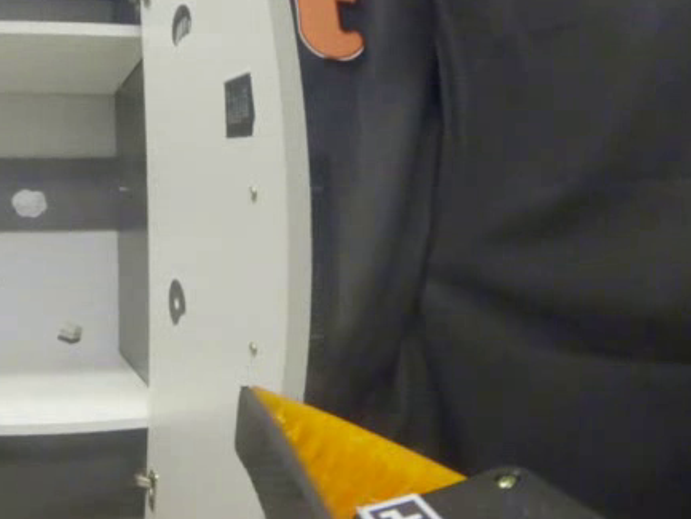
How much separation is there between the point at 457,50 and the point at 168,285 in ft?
4.083

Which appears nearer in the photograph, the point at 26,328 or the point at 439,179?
the point at 26,328

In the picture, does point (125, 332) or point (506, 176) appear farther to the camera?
point (506, 176)

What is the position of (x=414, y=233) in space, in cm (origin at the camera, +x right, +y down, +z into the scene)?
(18.8, -7.0, 137.6)

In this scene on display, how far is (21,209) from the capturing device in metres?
0.637

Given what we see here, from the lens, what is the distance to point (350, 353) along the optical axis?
133.4 centimetres

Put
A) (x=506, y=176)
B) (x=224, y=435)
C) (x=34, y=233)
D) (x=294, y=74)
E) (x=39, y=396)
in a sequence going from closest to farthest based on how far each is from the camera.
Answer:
1. (x=294, y=74)
2. (x=224, y=435)
3. (x=39, y=396)
4. (x=34, y=233)
5. (x=506, y=176)

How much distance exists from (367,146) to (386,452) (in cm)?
123.7

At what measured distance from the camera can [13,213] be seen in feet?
2.066

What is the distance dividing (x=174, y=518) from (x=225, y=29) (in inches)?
18.85

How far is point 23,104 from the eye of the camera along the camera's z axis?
62.7cm

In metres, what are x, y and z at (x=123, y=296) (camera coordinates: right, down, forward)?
(-0.317, 0.065, 0.692)

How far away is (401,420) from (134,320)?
0.950 meters

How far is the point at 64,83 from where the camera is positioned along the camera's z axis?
2.024 feet

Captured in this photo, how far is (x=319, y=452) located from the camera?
0.133 m

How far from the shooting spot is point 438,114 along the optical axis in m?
1.399

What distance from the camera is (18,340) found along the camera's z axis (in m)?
0.645

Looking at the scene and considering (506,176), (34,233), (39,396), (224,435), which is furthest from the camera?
(506,176)

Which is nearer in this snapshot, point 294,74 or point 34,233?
point 294,74

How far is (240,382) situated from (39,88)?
613mm

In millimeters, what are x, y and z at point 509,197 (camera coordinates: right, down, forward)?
(422, -147, 1223)

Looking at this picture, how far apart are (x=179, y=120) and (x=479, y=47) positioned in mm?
1171

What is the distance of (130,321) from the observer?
659mm
